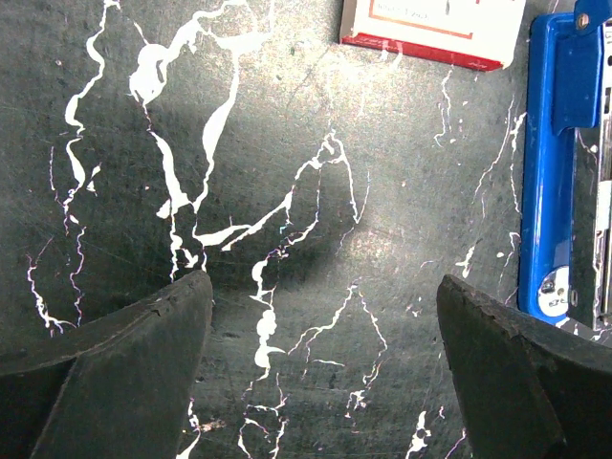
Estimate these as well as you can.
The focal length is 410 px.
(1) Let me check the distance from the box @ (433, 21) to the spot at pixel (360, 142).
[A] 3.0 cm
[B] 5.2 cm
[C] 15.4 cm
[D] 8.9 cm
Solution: B
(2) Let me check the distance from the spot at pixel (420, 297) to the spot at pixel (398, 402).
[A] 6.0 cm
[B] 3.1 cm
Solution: A
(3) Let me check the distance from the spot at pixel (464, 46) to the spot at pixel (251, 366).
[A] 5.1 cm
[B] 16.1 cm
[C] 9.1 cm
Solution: B
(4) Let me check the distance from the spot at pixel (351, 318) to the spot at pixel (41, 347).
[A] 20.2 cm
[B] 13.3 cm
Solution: B
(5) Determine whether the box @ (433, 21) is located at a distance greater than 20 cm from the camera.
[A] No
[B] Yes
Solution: A
